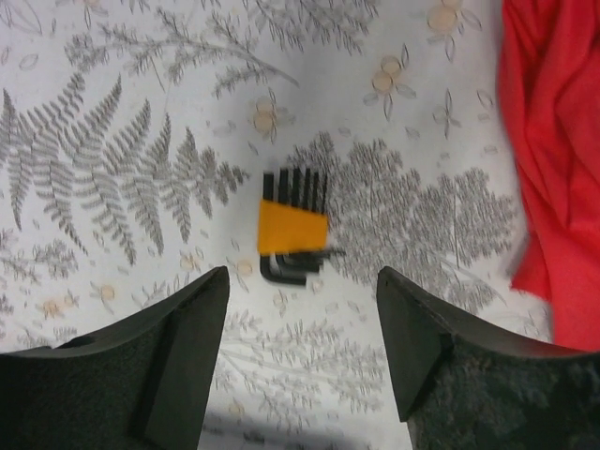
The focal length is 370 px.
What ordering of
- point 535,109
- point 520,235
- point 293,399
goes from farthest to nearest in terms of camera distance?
point 293,399
point 520,235
point 535,109

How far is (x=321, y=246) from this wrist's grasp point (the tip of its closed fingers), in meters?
0.047

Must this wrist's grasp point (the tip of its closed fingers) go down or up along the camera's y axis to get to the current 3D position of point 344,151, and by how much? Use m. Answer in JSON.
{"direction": "up", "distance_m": 0.058}

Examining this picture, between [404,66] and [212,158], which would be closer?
[404,66]

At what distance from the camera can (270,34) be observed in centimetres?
17.4

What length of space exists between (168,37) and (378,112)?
11.0 cm

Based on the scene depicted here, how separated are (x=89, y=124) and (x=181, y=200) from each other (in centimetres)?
6.3

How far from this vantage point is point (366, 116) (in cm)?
17.9

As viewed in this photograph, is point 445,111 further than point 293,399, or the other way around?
point 293,399

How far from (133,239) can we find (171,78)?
9.1 cm

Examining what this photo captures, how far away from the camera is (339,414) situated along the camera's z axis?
0.733 feet

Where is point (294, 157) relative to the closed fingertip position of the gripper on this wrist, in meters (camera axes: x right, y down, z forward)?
(-0.004, -0.055, 0.038)

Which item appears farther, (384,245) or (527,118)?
(384,245)

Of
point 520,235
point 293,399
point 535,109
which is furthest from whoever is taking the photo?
point 293,399

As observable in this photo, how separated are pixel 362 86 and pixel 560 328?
0.514 feet

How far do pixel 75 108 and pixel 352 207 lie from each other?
157 mm

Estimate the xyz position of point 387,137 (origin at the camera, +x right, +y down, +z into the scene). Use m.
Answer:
(0.041, -0.045, 0.180)

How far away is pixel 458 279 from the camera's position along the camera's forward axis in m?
0.194

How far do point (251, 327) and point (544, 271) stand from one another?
0.156m

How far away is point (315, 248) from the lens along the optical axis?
19.6 centimetres

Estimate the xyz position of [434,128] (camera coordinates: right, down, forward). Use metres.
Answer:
(0.063, -0.048, 0.177)

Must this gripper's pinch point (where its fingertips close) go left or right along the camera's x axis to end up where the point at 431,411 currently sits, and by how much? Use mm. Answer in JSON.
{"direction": "right", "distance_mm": 31}

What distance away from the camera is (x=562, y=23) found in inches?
5.39

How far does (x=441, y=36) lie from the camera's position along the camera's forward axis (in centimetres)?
16.6

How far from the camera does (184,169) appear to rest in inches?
7.71

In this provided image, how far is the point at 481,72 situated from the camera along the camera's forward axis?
168 millimetres

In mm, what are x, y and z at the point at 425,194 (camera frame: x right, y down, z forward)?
(61, -18, 185)
